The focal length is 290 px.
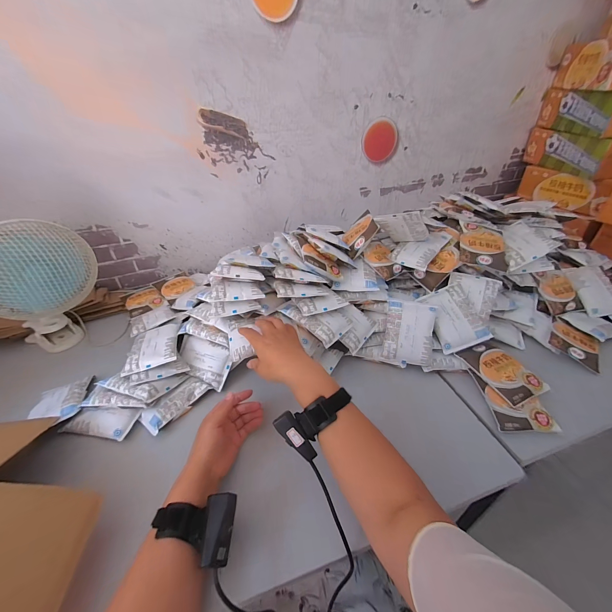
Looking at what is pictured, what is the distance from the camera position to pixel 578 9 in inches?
33.74

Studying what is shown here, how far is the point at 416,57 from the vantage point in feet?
2.60

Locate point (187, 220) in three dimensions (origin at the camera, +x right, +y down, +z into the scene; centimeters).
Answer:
(-35.3, -25.5, 84.7)

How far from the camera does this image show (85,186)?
2.381 feet

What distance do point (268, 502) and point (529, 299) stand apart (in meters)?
0.68

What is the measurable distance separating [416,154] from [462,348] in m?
0.71

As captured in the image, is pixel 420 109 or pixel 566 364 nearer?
pixel 566 364

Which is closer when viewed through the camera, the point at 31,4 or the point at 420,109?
the point at 31,4

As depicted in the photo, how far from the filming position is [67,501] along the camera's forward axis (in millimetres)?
360

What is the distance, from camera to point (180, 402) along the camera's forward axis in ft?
1.73

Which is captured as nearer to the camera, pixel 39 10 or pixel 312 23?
pixel 39 10

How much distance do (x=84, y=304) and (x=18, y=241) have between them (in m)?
0.23

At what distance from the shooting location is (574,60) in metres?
0.88

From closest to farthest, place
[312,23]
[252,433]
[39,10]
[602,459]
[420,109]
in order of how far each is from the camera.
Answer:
[252,433] < [39,10] < [312,23] < [420,109] < [602,459]

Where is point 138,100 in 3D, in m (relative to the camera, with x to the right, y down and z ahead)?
(-0.385, -0.473, 0.656)

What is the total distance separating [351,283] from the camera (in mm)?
599

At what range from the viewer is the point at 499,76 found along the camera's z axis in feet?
2.96

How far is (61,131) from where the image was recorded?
0.65m

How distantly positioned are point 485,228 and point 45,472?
3.034 feet

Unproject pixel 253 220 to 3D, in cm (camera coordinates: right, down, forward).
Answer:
(-16.7, -27.3, 90.9)

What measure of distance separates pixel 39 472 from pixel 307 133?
3.043 feet

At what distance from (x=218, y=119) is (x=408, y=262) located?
60.0 cm

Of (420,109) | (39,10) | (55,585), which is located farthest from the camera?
(420,109)
